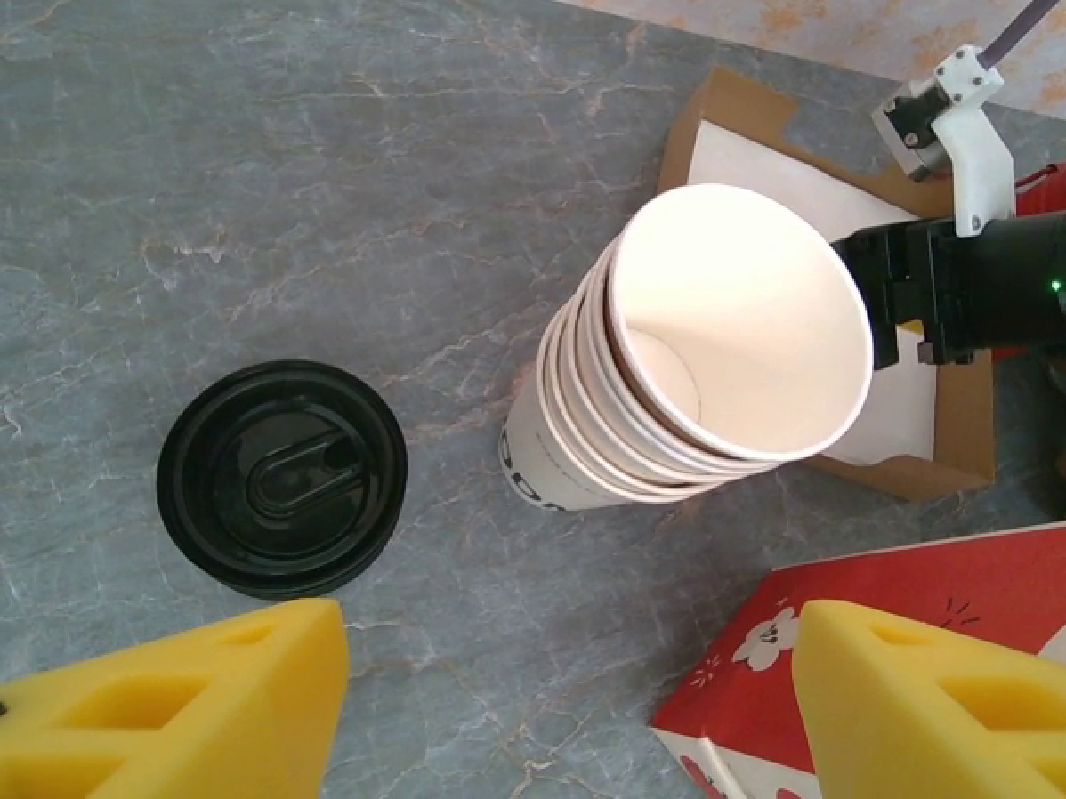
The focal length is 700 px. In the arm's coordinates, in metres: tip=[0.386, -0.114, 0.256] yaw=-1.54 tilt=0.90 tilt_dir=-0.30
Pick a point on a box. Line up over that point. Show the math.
Box: pixel (739, 114)
Going straight down, the gripper lands at: (370, 648)
Error right in the image ≈ 0.195 m
Error up in the image ≈ 0.317 m
Image right, in the arm's axes = (cos(yaw), sin(yaw)) = (cos(-1.54), sin(-1.54)) = (0.031, -1.000)
Image up, in the arm's axes = (-sin(yaw), cos(yaw)) = (1.000, 0.031)
Move = error right × image right + error up × image up = 0.195 × (0.031, -1.000) + 0.317 × (1.000, 0.031) = (0.323, -0.185) m
New position = tip + move = (0.386, -0.114) + (0.323, -0.185) = (0.709, -0.299) m
Length of the move = √(0.323² + (-0.185)²) = 0.372 m
Lined up already (within 0.02 m)? 0.372 ≥ 0.02, so no
